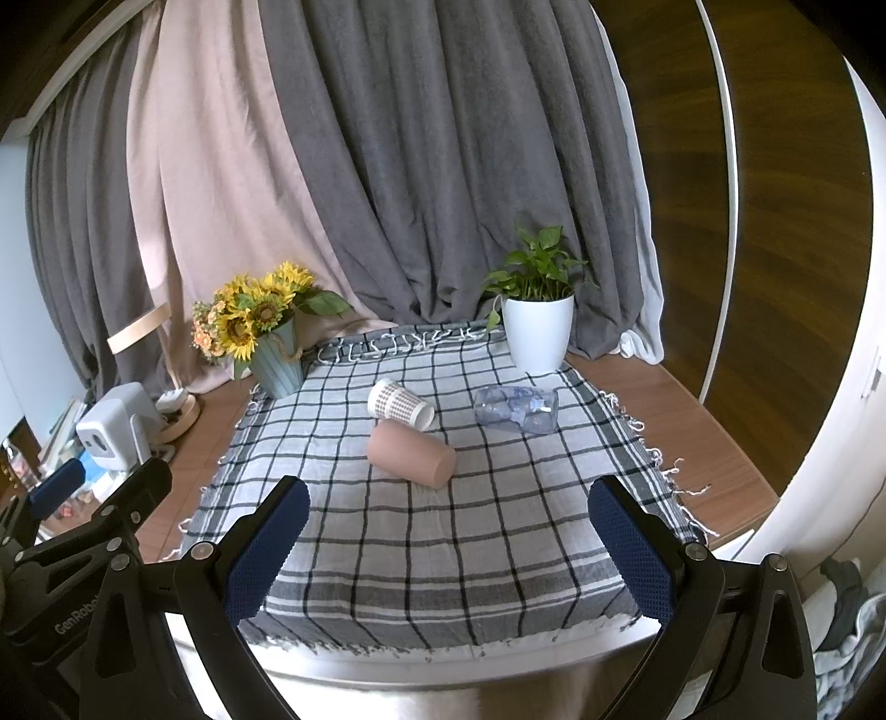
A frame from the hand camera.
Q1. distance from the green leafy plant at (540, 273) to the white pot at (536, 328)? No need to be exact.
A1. 10 centimeters

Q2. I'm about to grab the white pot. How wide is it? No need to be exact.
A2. 12 centimeters

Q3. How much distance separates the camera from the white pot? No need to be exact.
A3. 59 centimeters

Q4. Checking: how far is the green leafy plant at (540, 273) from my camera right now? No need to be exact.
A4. 56 centimeters

